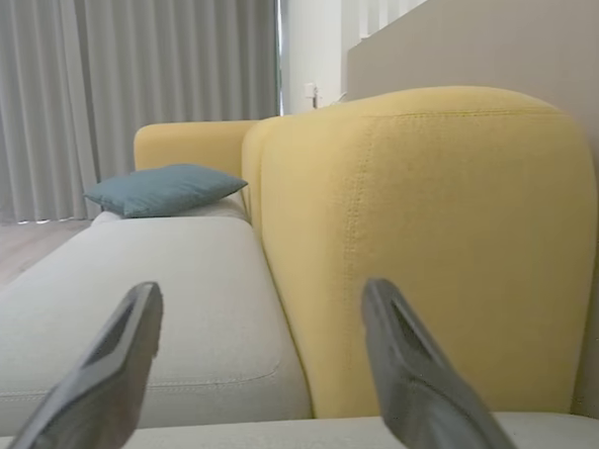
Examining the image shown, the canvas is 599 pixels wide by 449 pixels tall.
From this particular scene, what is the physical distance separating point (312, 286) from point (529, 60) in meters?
0.448

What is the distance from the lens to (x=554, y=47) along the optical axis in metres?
0.691

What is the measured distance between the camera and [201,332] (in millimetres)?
687

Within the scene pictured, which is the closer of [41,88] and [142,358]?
[142,358]

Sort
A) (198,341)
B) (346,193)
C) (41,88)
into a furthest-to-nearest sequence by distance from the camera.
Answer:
(41,88)
(198,341)
(346,193)

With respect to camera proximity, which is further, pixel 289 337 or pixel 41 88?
pixel 41 88

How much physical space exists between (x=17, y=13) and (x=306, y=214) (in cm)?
355.9

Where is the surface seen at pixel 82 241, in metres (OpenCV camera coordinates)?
(-0.574, 0.044, 1.277)

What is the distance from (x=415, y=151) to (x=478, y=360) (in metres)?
0.246

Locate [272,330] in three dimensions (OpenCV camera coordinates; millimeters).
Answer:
(-41, 159, 742)

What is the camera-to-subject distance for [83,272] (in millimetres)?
941

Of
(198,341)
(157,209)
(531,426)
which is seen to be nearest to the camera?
(531,426)

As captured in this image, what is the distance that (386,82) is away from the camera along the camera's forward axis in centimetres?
140.1

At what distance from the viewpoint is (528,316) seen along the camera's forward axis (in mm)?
568

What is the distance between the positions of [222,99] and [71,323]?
3139mm

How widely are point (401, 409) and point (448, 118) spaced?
1.630 ft

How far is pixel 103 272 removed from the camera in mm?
937

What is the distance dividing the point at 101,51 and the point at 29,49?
489 millimetres

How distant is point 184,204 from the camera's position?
5.625ft

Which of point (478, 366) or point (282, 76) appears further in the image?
point (282, 76)

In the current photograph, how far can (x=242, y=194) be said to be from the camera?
2.103 m

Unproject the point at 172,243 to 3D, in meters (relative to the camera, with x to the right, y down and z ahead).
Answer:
(-0.314, 0.046, 1.212)

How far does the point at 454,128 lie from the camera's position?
54.0cm
